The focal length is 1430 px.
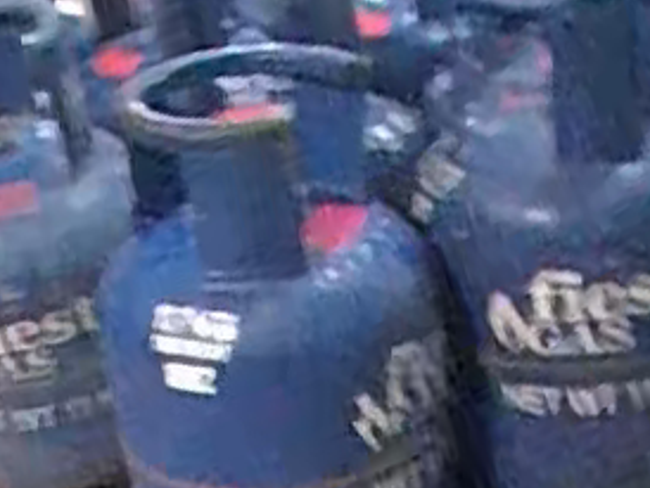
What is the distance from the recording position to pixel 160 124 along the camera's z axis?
1.232 m

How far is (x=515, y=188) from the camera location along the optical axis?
130.5 centimetres

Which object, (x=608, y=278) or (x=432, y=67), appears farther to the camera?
(x=432, y=67)

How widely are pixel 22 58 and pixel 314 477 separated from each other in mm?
654

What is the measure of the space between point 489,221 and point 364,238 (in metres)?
0.126

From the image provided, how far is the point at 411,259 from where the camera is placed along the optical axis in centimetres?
129.2

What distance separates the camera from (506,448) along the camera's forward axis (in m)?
1.377

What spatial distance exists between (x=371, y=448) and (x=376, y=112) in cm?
37.5

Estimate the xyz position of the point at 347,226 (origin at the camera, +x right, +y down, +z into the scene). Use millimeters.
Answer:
(20, -16, 1290)

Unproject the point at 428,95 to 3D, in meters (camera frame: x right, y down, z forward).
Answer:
(0.106, -0.154, 1.504)

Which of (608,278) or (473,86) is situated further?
(473,86)

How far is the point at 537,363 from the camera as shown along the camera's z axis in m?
1.341

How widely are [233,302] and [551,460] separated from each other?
359mm

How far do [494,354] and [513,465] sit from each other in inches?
4.76

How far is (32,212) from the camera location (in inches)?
57.66

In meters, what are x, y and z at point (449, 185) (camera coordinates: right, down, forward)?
(0.120, -0.056, 1.398)

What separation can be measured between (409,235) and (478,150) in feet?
0.627

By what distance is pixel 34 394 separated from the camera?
148.7cm

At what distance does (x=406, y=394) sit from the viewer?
4.146 feet

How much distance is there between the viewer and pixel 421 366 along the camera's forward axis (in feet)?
4.209
